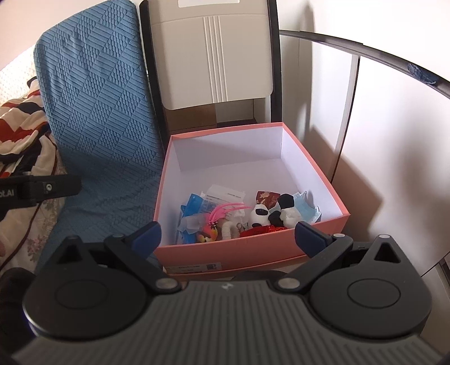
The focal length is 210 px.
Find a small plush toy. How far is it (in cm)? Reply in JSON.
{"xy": [258, 218], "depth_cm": 37.3}
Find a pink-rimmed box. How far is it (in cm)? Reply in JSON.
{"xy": [249, 159], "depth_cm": 59.8}
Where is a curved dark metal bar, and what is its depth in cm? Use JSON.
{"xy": [349, 46], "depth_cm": 34.4}
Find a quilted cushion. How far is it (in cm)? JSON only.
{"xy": [89, 60], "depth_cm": 39.3}
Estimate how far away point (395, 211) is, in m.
0.301
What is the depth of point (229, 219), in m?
0.388
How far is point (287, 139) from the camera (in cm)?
52.5
